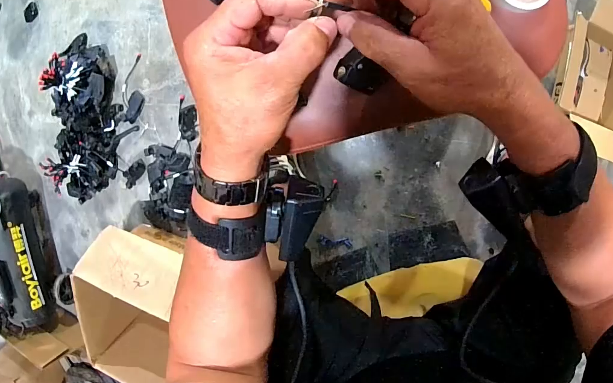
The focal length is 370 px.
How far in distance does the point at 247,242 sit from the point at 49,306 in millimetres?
1191

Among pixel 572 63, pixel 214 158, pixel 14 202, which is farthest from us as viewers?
pixel 14 202

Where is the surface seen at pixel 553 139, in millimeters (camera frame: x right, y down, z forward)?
(156, -30, 195)

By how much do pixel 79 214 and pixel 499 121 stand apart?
3.787ft

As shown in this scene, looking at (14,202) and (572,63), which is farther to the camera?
(14,202)

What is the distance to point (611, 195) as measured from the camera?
0.204 meters

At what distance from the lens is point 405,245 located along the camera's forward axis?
2.456ft

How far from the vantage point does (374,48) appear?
0.204 metres

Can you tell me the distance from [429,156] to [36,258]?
47.15 inches

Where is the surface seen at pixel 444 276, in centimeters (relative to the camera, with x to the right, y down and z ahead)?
(21.5, 13.7, 54.6)

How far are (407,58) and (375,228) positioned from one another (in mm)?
664

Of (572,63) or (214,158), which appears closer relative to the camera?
(214,158)

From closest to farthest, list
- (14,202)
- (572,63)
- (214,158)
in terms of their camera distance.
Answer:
(214,158), (572,63), (14,202)

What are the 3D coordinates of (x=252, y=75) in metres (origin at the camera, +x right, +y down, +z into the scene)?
(-0.031, -0.065, 0.199)

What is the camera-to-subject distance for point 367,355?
43.8cm

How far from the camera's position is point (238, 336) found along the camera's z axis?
291mm

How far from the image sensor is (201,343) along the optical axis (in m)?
0.289

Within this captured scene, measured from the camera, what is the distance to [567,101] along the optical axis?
551 millimetres

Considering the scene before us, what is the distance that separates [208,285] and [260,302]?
46mm

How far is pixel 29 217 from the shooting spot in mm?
924

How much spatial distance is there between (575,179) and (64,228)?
1.309 m

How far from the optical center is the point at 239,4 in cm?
19.1
